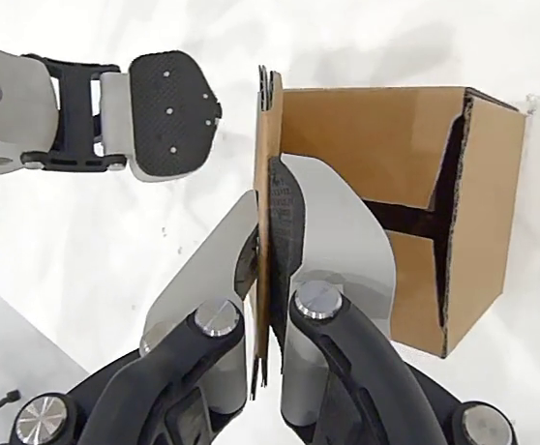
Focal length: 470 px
Question: If you measured from the camera, how much farther would the surface at (134, 296) be than the surface at (538, 133)? Round it.
Answer: 19 centimetres

Question: Kindly provide the distance between the surface at (505, 169) and the surface at (328, 345). Round it.
Answer: 13 centimetres

Question: Find the depth of the surface at (345, 433). Round it.
Answer: 8 centimetres

Question: I want to know how far the surface at (531, 192) is from the camera. Round it.
Answer: 19 centimetres

